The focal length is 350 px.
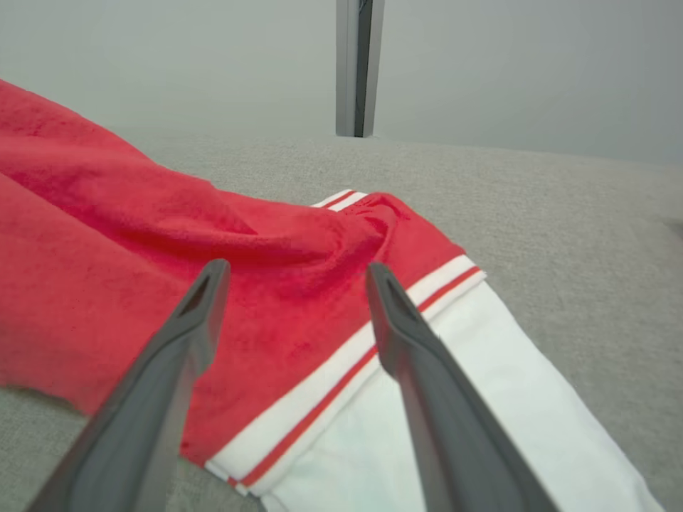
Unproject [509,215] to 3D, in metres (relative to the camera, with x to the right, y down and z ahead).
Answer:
(0.112, -0.028, 0.247)

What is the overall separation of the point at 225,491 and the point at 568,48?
2.231 feet

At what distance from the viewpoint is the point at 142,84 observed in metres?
0.655

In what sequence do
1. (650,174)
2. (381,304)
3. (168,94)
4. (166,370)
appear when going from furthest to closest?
(168,94) > (650,174) > (381,304) > (166,370)

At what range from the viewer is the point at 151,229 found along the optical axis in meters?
0.171

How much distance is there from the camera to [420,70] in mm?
585

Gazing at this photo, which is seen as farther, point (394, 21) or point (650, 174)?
point (394, 21)

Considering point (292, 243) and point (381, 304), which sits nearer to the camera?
point (381, 304)

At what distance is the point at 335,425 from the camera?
0.135 metres

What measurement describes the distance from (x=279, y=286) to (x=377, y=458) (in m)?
0.087

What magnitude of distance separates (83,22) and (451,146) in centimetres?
72.4

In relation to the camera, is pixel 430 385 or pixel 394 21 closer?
pixel 430 385

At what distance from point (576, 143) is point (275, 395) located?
0.675 m

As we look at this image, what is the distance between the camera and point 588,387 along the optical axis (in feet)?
0.497

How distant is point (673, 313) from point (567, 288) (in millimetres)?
49

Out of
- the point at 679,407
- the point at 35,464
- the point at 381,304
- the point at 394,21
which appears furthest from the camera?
the point at 394,21

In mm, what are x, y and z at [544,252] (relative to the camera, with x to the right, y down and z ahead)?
(118, -2, 217)

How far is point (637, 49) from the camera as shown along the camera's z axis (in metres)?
0.518

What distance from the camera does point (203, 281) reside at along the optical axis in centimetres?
9.2

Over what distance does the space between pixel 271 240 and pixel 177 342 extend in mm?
101

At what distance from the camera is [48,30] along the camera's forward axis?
0.602m

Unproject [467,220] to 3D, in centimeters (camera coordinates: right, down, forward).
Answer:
(8.2, -2.4, 23.9)

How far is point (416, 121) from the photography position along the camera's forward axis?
63.7cm
